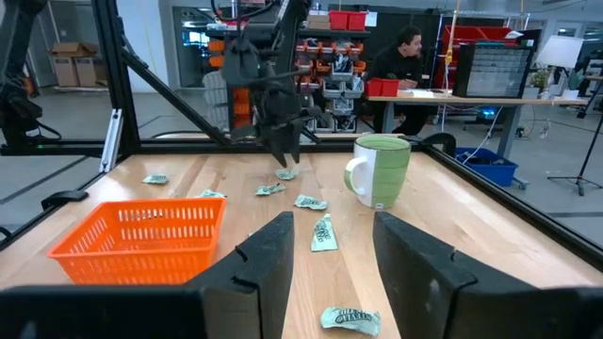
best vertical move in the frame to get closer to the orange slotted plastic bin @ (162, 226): down
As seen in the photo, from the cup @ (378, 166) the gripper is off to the left.
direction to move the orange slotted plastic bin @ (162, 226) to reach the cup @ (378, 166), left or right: right
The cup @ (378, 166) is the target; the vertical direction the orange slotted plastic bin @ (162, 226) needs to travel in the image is up.
